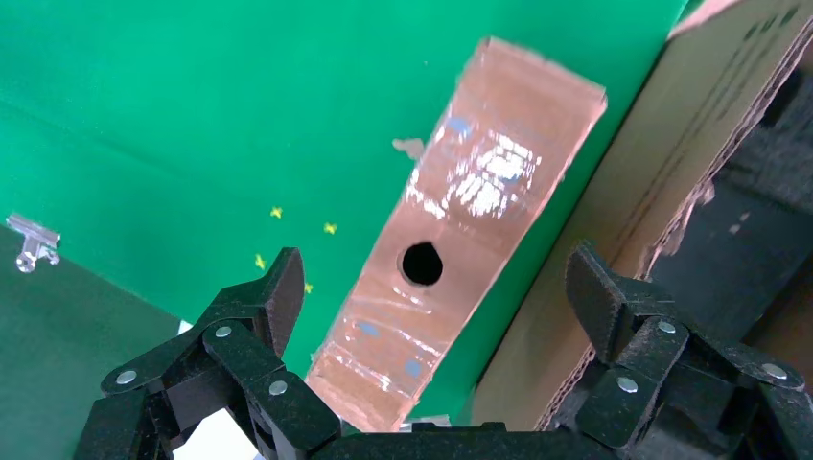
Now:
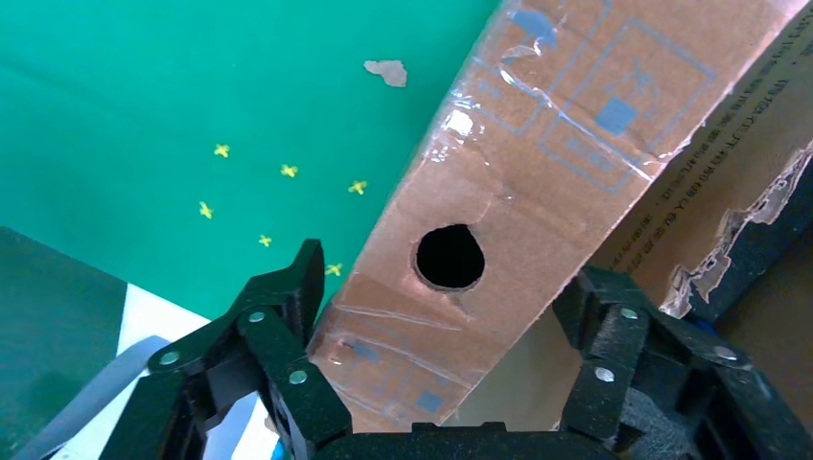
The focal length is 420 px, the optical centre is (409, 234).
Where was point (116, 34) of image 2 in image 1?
[202, 124]
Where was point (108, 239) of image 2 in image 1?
[175, 286]
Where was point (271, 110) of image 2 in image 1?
[317, 179]
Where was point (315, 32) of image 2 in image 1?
[354, 120]
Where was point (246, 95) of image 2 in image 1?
[298, 168]
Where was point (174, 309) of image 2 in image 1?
hidden
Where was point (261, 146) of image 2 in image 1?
[308, 208]
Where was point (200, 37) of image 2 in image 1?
[266, 125]
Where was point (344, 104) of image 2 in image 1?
[376, 174]
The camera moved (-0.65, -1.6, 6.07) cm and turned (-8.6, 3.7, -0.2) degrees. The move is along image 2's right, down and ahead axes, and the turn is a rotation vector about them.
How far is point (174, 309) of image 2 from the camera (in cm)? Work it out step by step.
Match in image 1: hidden, so can't triangulate
Depth ≈ 43.7 cm
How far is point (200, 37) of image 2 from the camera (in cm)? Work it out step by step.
Match in image 1: (266, 125)
Lens distortion: small
With the camera's turn undone = (266, 125) rotated by (8.6, -3.7, 0.2) degrees = (227, 50)
Shift in x = 227 − 200 = 27 px
Pixels from centre = 227 − 409 = -182 px
Depth = (focal length × move right − pixels from centre × move ahead) / shift = (420 × (-0.65) − (-182) × 6.07) / 27 = (-273 − (-1104.74)) / 27 = 831.74 / 27 = 30.8 cm
